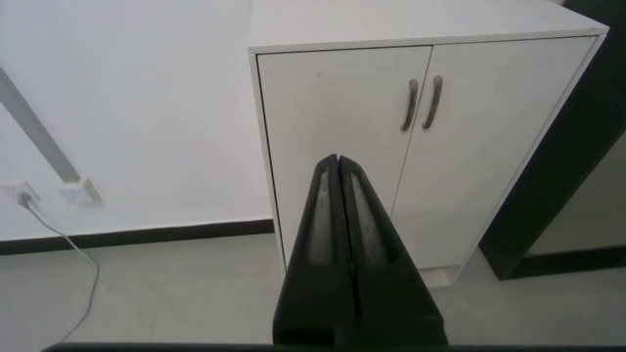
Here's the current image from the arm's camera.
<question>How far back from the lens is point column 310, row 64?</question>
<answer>45.2 cm</answer>
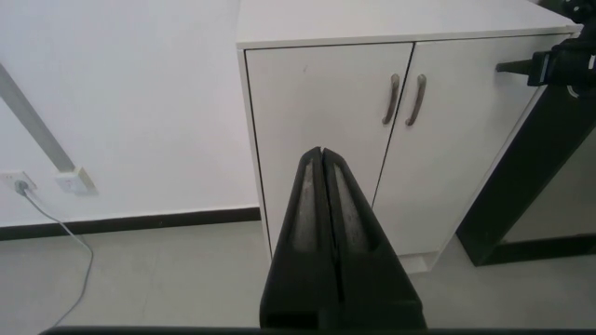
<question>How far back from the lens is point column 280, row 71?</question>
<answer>45.7 cm</answer>
